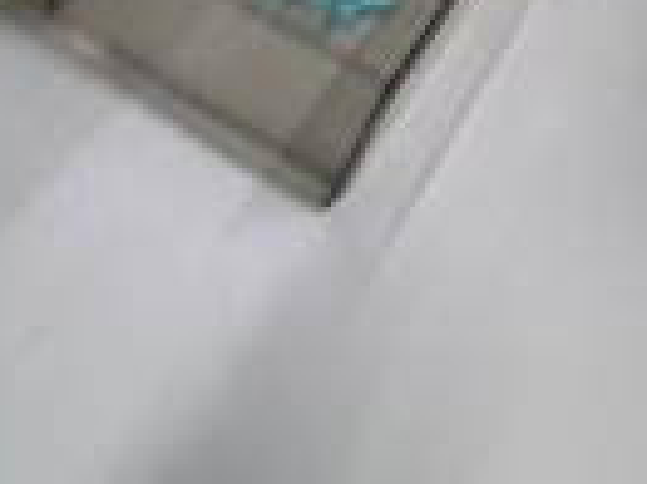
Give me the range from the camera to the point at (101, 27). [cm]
20
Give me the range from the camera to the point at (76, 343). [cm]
17
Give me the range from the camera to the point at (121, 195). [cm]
19
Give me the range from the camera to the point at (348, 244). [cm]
19
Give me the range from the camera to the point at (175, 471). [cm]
16
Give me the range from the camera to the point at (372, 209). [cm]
20
